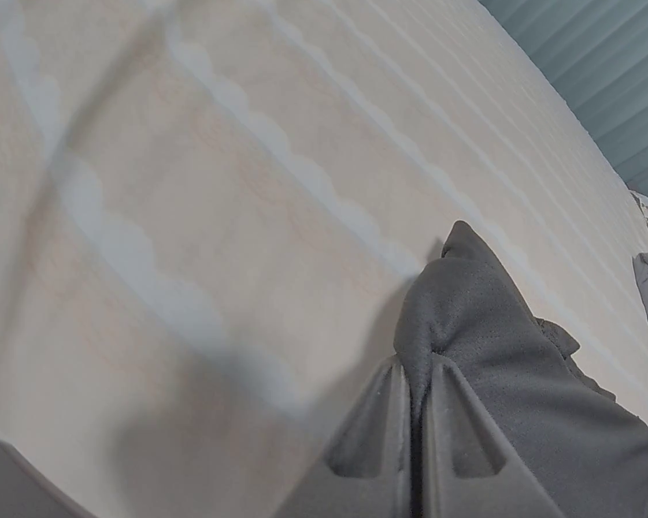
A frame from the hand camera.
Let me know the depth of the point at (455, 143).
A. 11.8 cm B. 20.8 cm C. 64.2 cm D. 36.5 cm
B.
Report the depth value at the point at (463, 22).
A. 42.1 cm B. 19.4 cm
A.
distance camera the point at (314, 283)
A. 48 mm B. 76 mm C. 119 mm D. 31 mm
C.
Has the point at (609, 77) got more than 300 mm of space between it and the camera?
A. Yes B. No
A.
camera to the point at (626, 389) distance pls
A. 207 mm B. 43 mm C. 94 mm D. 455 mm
A.
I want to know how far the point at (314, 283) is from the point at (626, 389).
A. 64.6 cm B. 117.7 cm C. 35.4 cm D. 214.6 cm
C.
